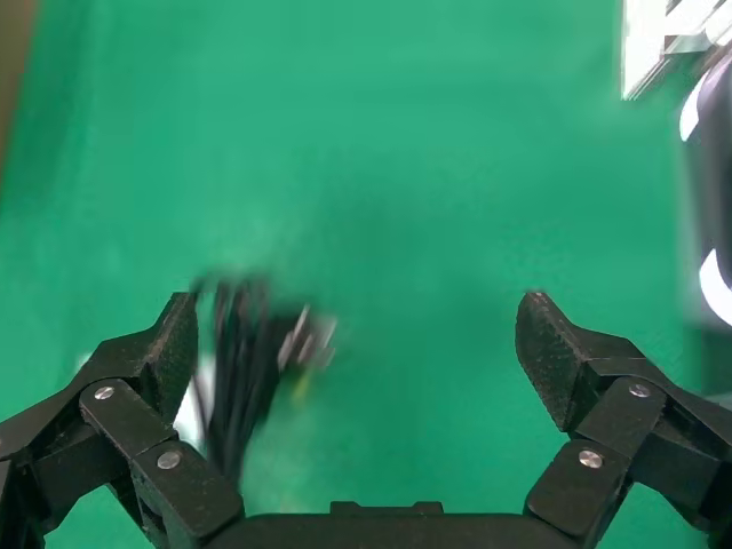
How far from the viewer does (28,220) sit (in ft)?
0.94

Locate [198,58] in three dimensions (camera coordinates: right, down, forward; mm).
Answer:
(-101, -130, 292)

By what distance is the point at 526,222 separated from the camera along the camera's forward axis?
0.885 ft

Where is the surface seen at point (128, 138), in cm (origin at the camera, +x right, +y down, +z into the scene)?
(-14.3, -8.2, 28.9)

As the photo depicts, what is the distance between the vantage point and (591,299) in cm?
26.4

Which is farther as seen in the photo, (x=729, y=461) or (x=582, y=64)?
(x=582, y=64)

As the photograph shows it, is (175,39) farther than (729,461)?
Yes

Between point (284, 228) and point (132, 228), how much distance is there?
9.1 cm

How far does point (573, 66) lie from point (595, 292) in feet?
0.40

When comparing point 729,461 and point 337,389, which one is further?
point 337,389

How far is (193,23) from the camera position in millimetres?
296

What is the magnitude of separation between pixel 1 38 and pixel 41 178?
0.279ft

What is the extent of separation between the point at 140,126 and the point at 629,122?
0.899 feet

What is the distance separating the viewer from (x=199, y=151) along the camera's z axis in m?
0.28

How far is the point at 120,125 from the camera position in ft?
0.95

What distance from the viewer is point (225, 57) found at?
11.45 inches

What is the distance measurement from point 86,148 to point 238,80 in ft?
0.33

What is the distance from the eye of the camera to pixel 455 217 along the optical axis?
0.893ft

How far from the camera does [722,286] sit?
261 mm

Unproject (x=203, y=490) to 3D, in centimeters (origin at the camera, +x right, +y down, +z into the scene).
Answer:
(-2.6, 3.5, 7.8)

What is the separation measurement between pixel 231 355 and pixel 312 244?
75 millimetres
